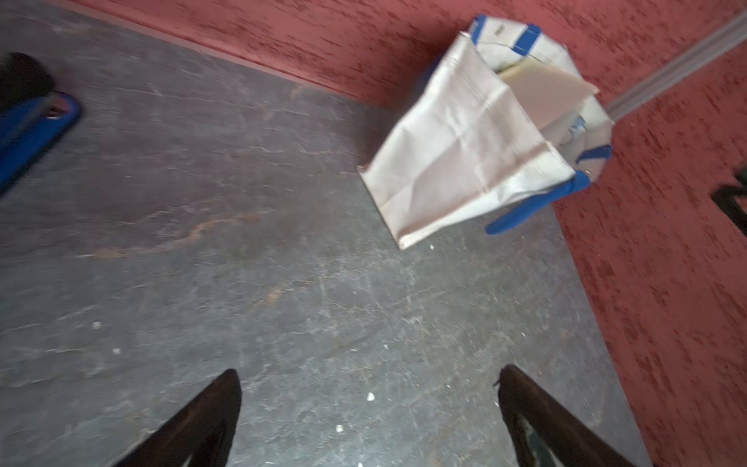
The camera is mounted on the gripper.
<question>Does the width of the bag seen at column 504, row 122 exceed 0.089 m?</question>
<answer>yes</answer>
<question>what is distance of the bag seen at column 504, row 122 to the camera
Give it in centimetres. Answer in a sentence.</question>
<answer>The estimated depth of the bag seen at column 504, row 122 from the camera is 27.1 cm.</answer>
